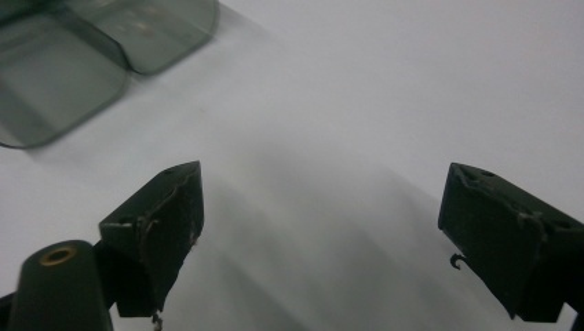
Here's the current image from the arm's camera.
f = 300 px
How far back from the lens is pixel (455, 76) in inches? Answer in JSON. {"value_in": 7.1}
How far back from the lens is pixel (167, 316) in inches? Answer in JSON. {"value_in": 4.0}
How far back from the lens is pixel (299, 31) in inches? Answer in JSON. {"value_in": 7.5}
